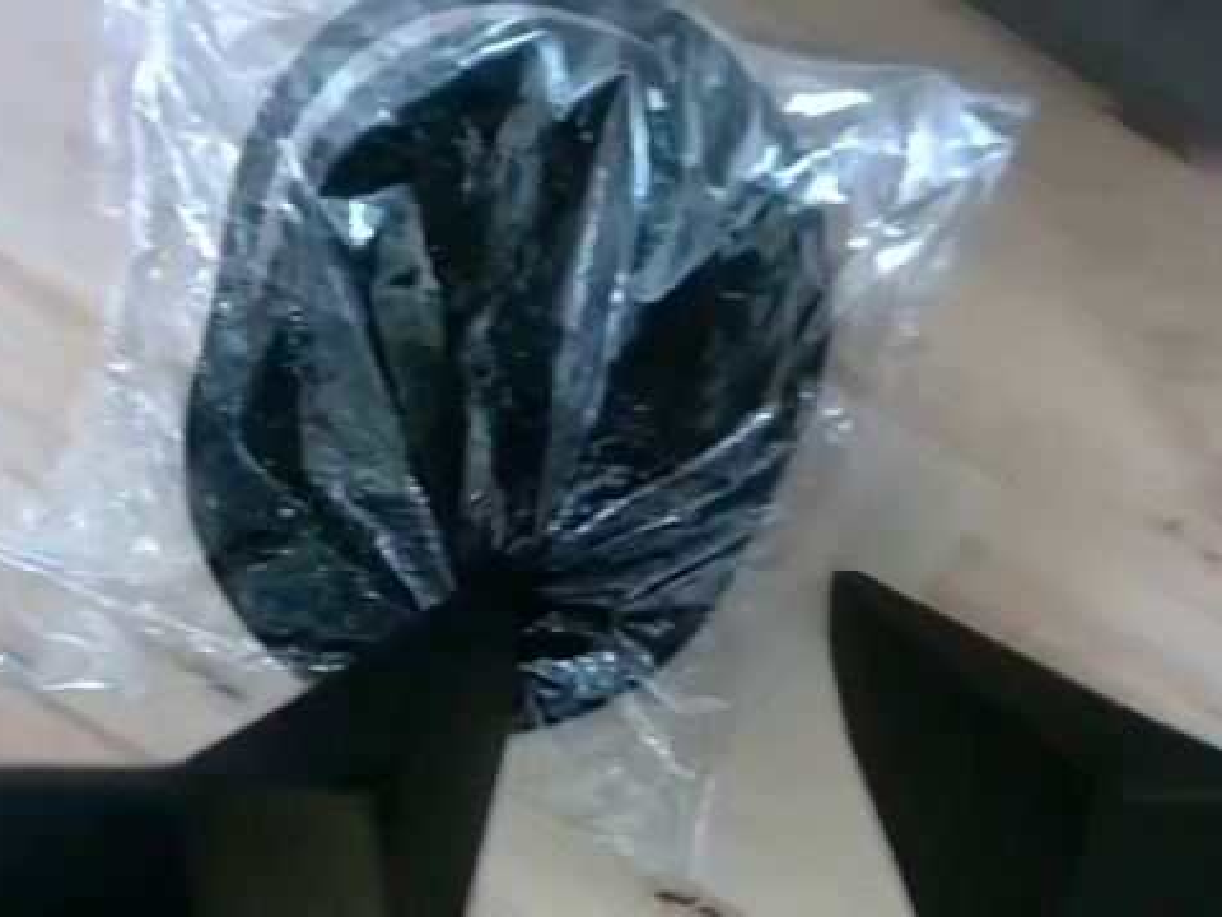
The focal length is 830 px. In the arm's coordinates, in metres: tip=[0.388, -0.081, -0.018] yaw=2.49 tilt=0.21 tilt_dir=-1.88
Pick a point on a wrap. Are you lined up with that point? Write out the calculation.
Wrap: pixel (568, 459)
Going straight down, the gripper lands at: (673, 604)
Offset right in the picture ≈ -0.011 m
Offset up in the picture ≈ 0.022 m
Picture right, in the arm's axes = (cos(yaw), sin(yaw)) = (cos(2.49), sin(2.49)) = (-0.795, 0.606)
Picture up, in the arm's axes = (-sin(yaw), cos(yaw)) = (-0.606, -0.795)
Move = offset right × picture right + offset up × picture up = -0.011 × (-0.795, 0.606) + 0.022 × (-0.606, -0.795) = (-0.005, -0.024) m
Target = tip + move = (0.388, -0.081) + (-0.005, -0.024) = (0.383, -0.105) m
Distance to move = √((-0.005)² + (-0.024)²) = 0.025 m
Lined up (within 0.02 m)? 0.025 ≥ 0.02, so no
